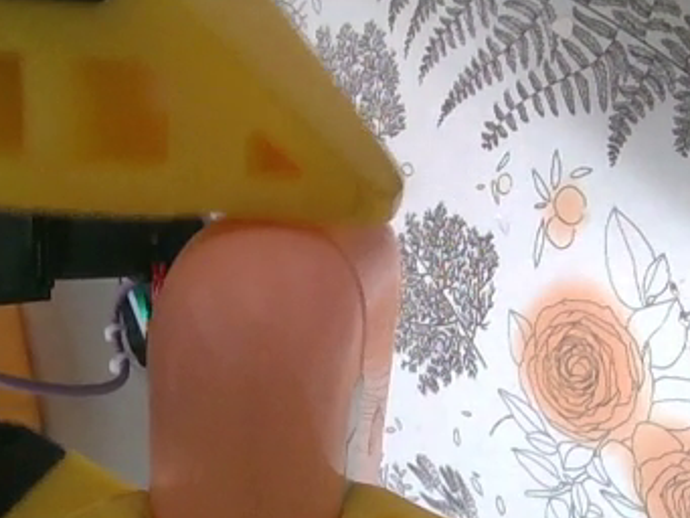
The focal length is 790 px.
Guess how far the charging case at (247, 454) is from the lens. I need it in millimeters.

That's 77 mm.

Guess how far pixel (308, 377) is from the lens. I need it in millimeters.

That's 76 mm.

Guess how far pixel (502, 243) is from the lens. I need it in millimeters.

That's 244 mm.

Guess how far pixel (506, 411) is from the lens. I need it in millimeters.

That's 246 mm.

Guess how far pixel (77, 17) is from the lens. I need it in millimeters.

That's 67 mm.

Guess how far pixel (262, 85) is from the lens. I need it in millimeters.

That's 72 mm.

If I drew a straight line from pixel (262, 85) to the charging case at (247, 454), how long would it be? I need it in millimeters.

35 mm or so.

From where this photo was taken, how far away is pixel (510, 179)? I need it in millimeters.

Roughly 240 mm from the viewpoint.

